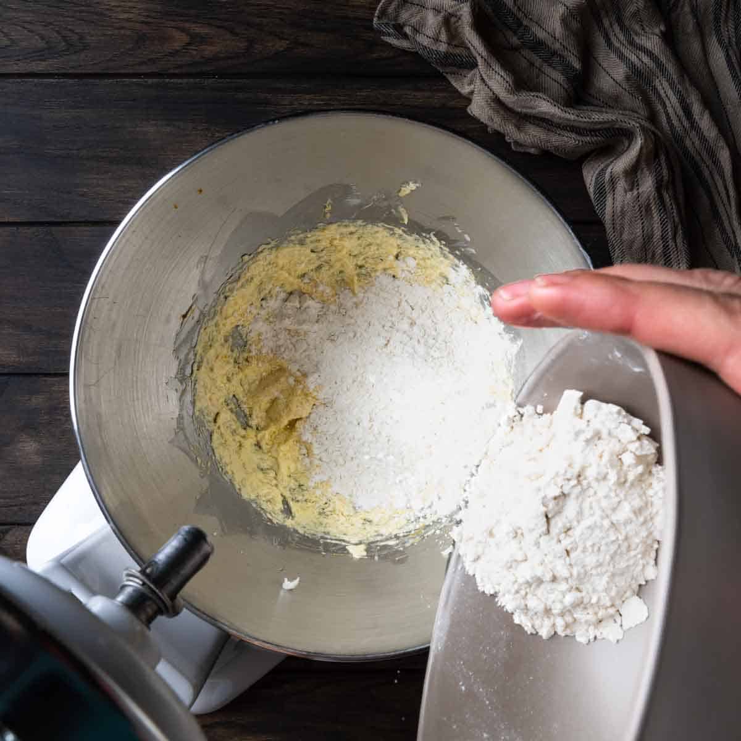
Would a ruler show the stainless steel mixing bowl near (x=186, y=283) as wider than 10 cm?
yes
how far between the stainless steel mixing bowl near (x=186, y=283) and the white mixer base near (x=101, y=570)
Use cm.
14
